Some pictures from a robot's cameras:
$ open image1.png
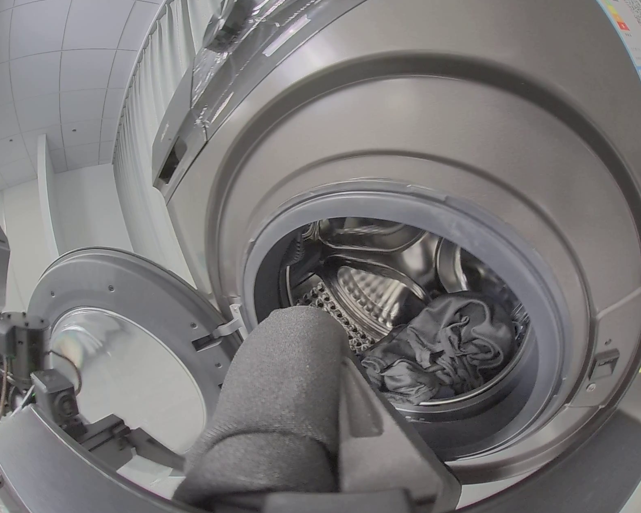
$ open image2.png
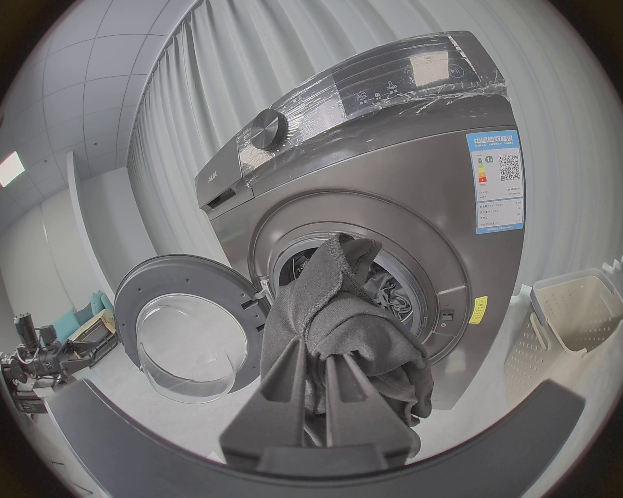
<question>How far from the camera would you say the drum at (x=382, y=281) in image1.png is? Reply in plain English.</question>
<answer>0.482m.</answer>
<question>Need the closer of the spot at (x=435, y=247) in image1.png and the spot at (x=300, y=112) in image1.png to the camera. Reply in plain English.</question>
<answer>Should be the spot at (x=300, y=112) in image1.png.</answer>
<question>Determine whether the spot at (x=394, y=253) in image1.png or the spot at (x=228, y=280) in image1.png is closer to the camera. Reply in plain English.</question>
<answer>The spot at (x=228, y=280) in image1.png, it seems.</answer>
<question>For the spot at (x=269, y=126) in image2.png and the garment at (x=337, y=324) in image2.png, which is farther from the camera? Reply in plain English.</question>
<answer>The spot at (x=269, y=126) in image2.png sits farther back.</answer>
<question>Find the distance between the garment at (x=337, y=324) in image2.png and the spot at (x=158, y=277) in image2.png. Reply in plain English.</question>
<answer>roughly 0.415m</answer>
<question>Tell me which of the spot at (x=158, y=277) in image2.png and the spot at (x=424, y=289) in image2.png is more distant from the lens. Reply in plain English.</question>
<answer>The spot at (x=158, y=277) in image2.png, it's more distant.</answer>
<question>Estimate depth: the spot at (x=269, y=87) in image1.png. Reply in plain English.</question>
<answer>Roughly 0.121m.</answer>
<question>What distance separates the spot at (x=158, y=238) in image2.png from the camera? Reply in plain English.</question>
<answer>Around 2.326m.</answer>
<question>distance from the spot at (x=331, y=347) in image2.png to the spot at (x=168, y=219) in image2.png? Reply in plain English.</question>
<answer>2.588m or so.</answer>
